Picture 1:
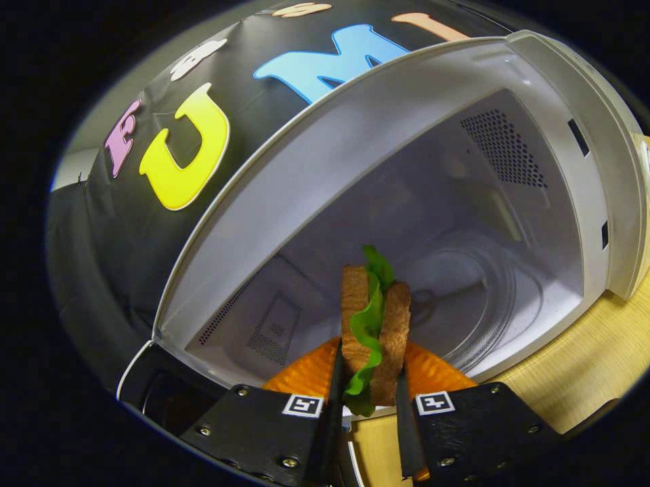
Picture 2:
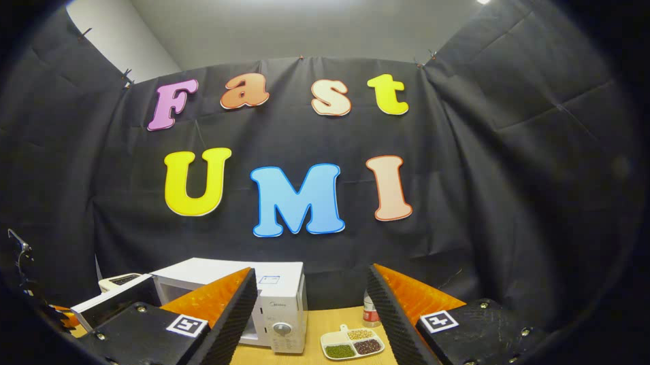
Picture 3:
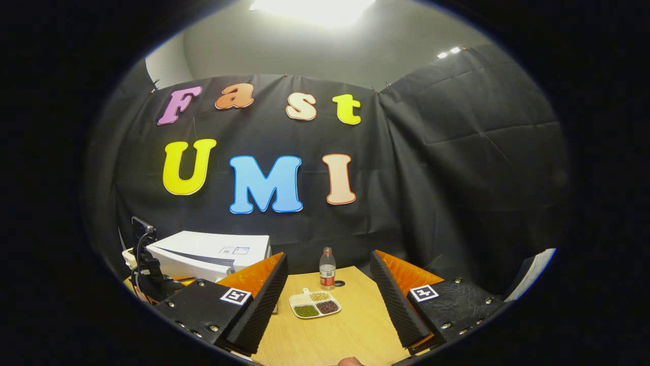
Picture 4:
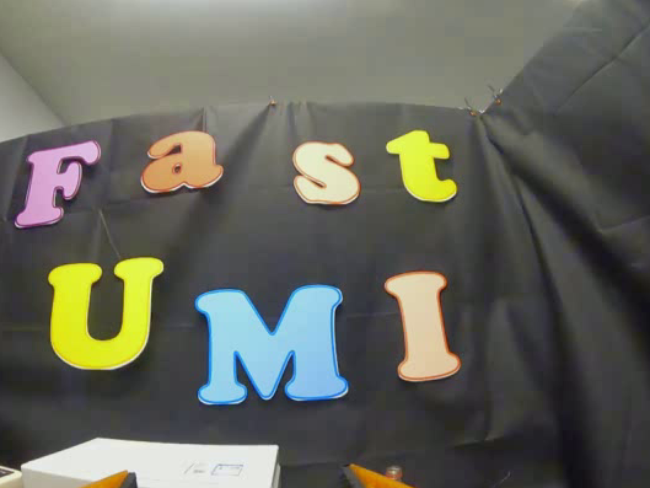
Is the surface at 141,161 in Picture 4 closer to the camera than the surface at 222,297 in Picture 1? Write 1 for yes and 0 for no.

0

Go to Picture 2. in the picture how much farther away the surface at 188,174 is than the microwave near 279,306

About 382 mm

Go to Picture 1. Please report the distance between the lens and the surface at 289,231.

About 74 mm

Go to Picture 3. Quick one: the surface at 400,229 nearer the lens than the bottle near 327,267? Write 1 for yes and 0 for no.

0

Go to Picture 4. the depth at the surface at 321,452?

About 791 mm

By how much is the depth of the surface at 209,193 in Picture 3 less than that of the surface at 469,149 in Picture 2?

154 mm

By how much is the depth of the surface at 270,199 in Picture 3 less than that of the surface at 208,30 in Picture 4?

1189 mm

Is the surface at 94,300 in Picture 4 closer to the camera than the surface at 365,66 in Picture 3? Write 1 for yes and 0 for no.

1

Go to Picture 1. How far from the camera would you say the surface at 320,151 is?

About 61 mm

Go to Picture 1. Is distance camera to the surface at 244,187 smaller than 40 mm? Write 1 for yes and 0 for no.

0

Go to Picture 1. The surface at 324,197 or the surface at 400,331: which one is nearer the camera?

The surface at 324,197

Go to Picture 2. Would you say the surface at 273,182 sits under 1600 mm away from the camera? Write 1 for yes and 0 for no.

1

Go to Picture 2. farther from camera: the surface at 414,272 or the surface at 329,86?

The surface at 329,86

